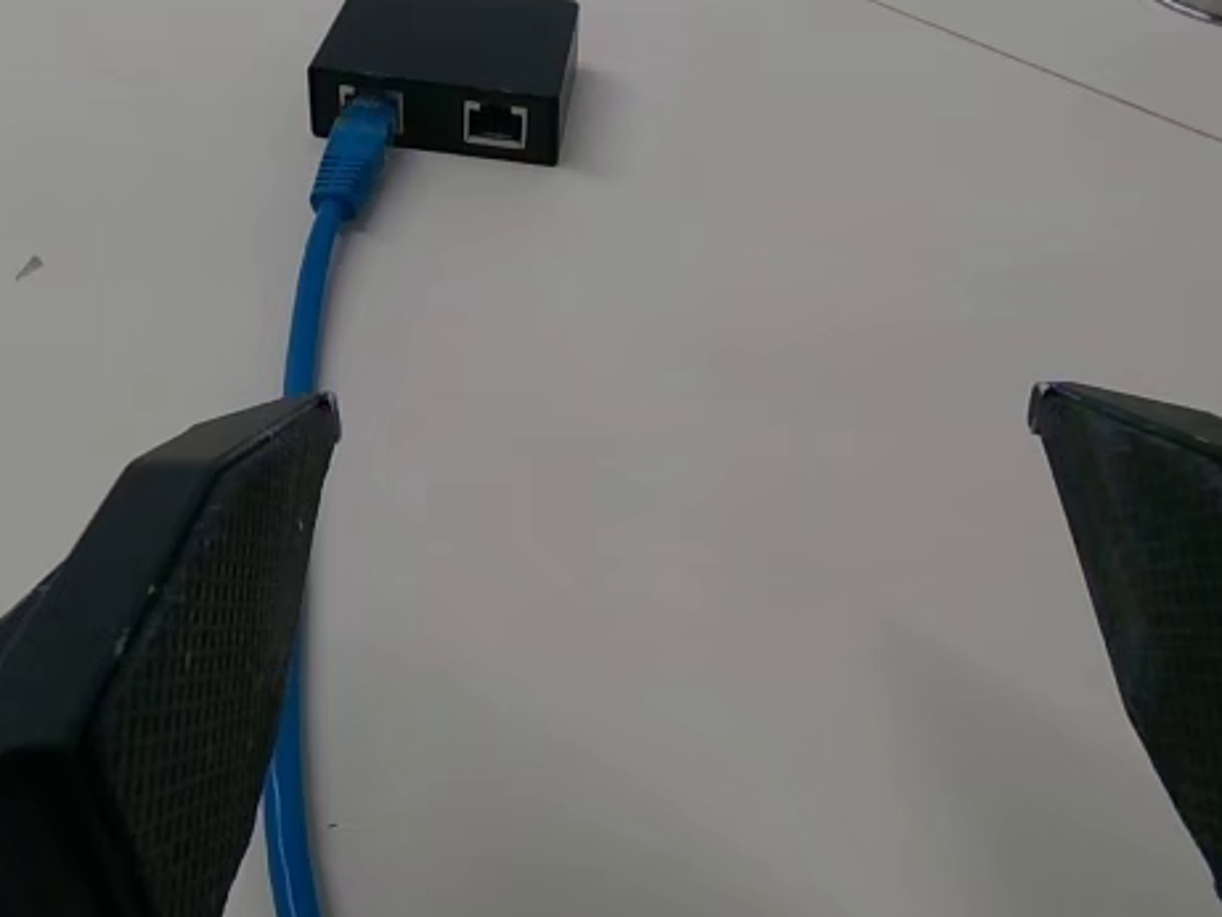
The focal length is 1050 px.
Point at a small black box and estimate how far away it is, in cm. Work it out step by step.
Pixel: (475, 64)
Edges: (319, 52), (571, 85)
Size in pixels = sqrt((571 - 319)^2 + (85 - 52)^2) = 254 px
Physical size ≈ 5.5 cm
Depth = focal length * physical size / size in pixels = 1050 * 5.5 / 254 = 22.7 cm
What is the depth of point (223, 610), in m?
0.072
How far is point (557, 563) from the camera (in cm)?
16.3
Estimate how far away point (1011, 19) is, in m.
0.313
